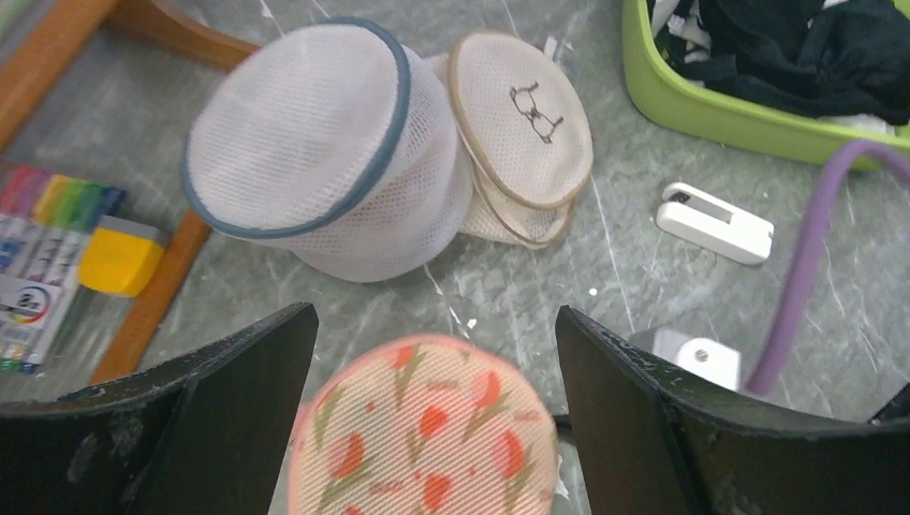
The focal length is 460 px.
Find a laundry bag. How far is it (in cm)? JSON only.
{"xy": [323, 177], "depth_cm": 27.0}
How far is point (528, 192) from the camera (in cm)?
37.6
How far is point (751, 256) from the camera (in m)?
0.415
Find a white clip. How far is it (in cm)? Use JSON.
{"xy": [696, 217], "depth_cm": 41.1}
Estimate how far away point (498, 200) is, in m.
0.373
